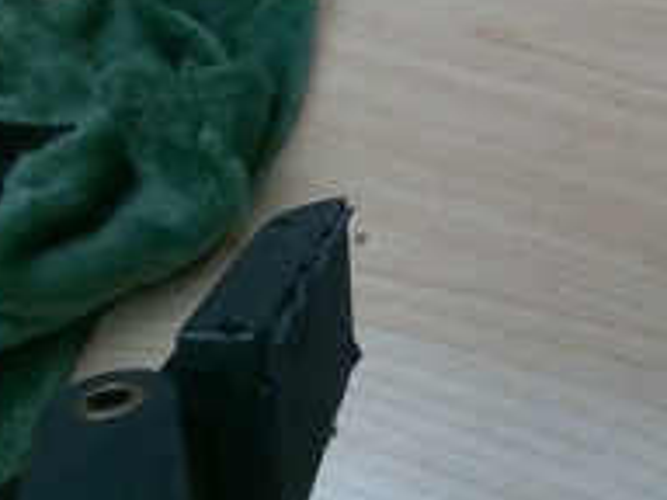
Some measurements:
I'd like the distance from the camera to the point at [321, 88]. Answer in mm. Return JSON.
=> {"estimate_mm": 254}
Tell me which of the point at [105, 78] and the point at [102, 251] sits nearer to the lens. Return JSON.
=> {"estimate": "point at [102, 251]"}
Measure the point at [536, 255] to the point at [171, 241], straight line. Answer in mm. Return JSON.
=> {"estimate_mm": 94}
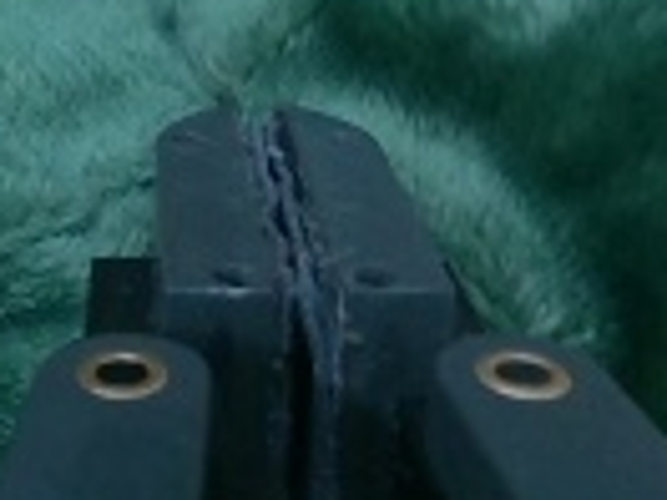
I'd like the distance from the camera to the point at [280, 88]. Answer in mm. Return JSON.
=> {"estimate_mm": 118}
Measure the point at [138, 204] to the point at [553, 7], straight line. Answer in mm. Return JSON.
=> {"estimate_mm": 43}
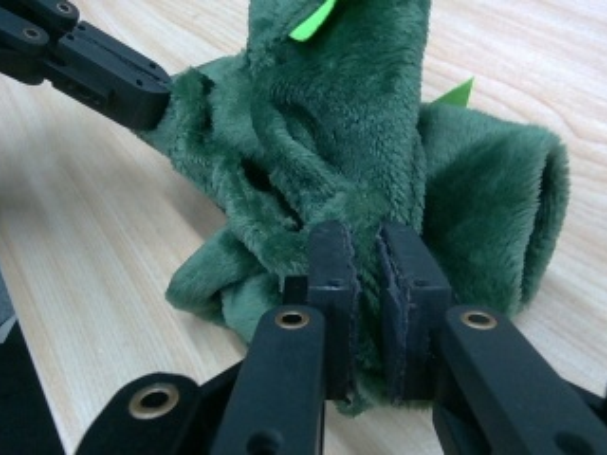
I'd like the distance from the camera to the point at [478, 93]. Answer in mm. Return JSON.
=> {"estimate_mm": 216}
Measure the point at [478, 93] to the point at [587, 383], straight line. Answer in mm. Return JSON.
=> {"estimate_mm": 150}
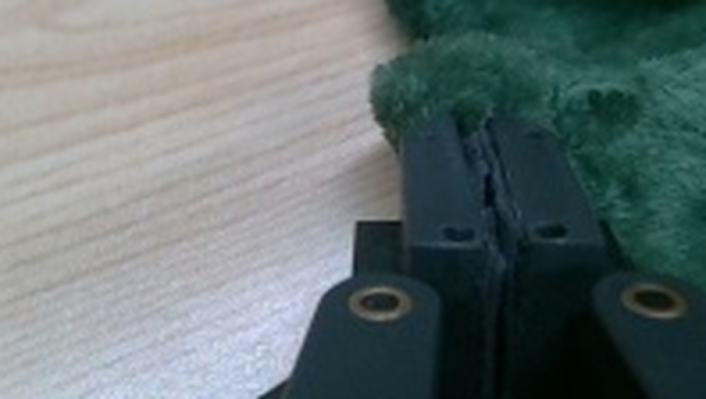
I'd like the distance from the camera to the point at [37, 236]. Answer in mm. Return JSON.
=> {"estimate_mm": 127}
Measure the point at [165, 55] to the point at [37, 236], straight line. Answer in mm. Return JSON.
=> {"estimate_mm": 38}
